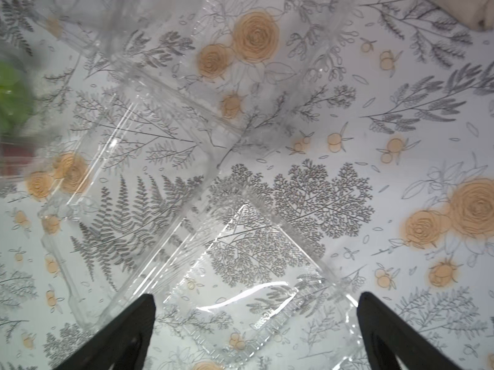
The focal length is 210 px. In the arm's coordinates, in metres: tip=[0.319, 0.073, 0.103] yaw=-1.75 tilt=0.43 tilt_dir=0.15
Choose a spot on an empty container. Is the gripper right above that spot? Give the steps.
Empty container: at (243, 256)
Where the gripper would land: (269, 240)
Error right in the image ≈ -0.024 m
Error up in the image ≈ -0.015 m
Image right, in the arm's axes = (cos(yaw), sin(yaw)) = (cos(-1.75), sin(-1.75)) = (-0.178, -0.984)
Image up, in the arm's axes = (-sin(yaw), cos(yaw)) = (0.984, -0.178)
Move = error right × image right + error up × image up = -0.024 × (-0.178, -0.984) + (-0.015) × (0.984, -0.178) = (-0.010, 0.026) m
Target = tip + move = (0.319, 0.073) + (-0.010, 0.026) = (0.309, 0.099) m
Distance to move = √((-0.010)² + 0.026²) = 0.028 m
Lined up (within 0.02 m)? 0.028 ≥ 0.02, so no
